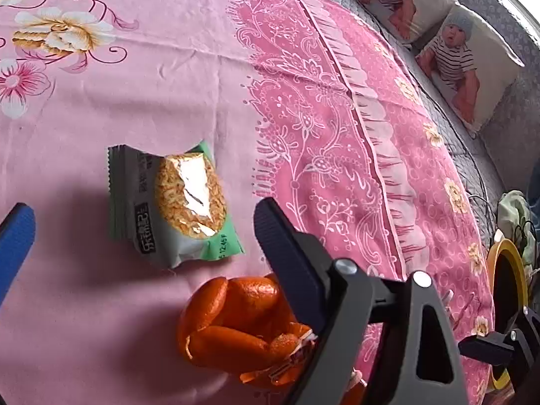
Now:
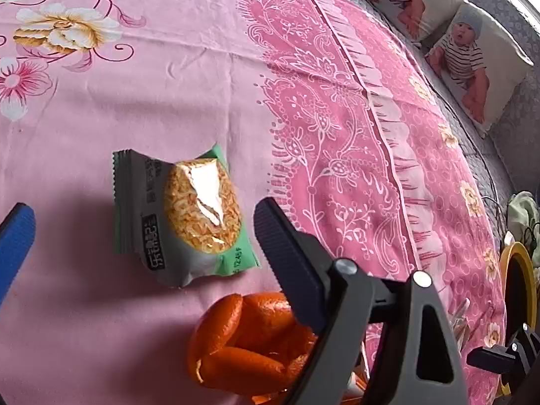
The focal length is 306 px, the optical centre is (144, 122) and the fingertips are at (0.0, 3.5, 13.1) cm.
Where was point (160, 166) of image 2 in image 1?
[151, 159]
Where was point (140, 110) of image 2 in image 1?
[133, 109]
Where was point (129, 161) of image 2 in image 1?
[123, 156]
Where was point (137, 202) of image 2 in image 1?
[130, 192]
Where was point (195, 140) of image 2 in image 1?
[185, 137]
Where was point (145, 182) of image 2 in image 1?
[137, 174]
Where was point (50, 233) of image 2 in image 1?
[50, 223]
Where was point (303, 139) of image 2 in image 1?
[287, 137]
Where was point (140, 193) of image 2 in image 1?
[133, 184]
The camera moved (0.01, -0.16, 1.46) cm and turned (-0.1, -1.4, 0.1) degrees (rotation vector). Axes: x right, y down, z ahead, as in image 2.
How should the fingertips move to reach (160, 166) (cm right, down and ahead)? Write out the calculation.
Match in image 1: (151, 159)
Lens distortion: small
With the camera's turn undone = (151, 159) rotated by (0.1, 1.4, -0.1) degrees = (159, 158)
Disparity in y = 158 - 166 = -8 px, too small to triangulate
Depth: about 14.0 cm
Right of the camera = (x - centre x) * depth / focal length = (160 - 144) * 14.0 / 306 = 0.7 cm
Down from the camera = (y - centre y) * depth / focal length = (166 - 122) * 14.0 / 306 = 2.0 cm
Offset = (right, down, depth) - fingertips = (0.7, 2.0, 14.0) - (0.0, 3.5, 13.1) = (0.7, -1.5, 0.9) cm
Between the fingers? maybe
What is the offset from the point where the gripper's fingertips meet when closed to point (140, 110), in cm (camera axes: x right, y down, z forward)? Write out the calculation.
Match in image 1: (133, 109)
Lens distortion: small
With the camera's turn undone = (133, 109) rotated by (0.1, 1.4, -0.1) degrees = (140, 108)
Disparity in y = 108 - 110 = -2 px, too small to triangulate
Depth: about 21.0 cm
Right of the camera = (x - centre x) * depth / focal length = (140 - 144) * 21.0 / 306 = -0.3 cm
Down from the camera = (y - centre y) * depth / focal length = (110 - 122) * 21.0 / 306 = -0.8 cm
Offset = (right, down, depth) - fingertips = (-0.3, -0.8, 21.0) - (0.0, 3.5, 13.1) = (-0.3, -4.3, 7.9) cm
Between the fingers? no
